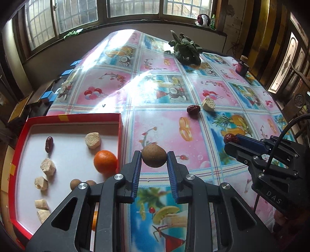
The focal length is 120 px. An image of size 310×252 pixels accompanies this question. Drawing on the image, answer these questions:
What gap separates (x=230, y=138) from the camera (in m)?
0.139

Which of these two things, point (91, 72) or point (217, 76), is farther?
point (217, 76)

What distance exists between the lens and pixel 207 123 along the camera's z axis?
0.740ft

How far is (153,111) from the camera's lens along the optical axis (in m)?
0.240

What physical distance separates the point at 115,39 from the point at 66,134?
40.1cm

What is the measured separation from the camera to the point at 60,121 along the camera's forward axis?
0.193 metres

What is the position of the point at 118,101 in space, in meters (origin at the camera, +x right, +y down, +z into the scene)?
(-0.078, -0.057, 0.258)

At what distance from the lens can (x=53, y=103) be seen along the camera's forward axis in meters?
0.226

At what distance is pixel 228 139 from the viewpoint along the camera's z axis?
0.140 metres

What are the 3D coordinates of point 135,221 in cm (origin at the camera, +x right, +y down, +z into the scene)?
(-2.5, 12.9, 12.4)

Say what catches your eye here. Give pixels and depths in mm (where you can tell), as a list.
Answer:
- red box [120, 126]: 179 mm
- orange [105, 161]: 142 mm
- tablecloth [164, 126]: 219 mm
- pale round slice [92, 139]: 175 mm
- dark red date [49, 144]

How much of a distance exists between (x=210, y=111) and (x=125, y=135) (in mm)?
188

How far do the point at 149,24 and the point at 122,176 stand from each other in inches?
50.98

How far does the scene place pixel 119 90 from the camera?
0.282 m

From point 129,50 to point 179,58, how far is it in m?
0.180

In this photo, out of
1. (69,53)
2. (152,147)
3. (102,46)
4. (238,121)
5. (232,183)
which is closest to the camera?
(152,147)

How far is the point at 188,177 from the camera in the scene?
78 millimetres

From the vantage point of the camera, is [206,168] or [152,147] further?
[206,168]
